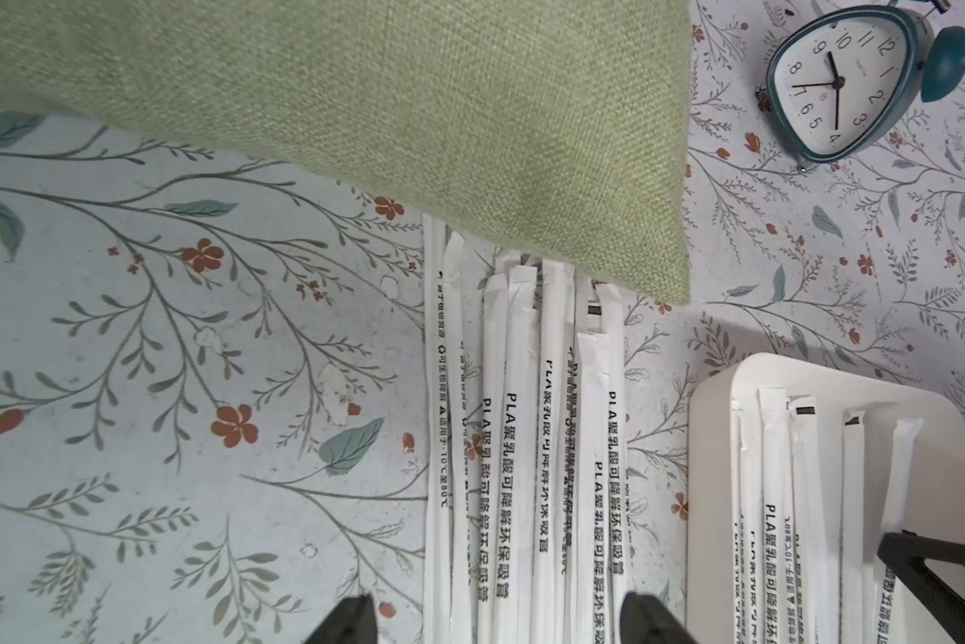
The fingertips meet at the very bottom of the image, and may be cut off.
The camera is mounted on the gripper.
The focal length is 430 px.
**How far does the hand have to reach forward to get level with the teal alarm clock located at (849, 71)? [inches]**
10.7 in

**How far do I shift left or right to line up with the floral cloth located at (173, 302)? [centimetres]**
left: 14.7 cm

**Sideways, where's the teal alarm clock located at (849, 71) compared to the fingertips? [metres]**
right: 0.223 m

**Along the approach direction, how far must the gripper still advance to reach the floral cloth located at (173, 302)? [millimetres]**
120 mm

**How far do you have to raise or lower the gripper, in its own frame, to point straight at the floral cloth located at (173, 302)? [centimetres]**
up: 2.9 cm

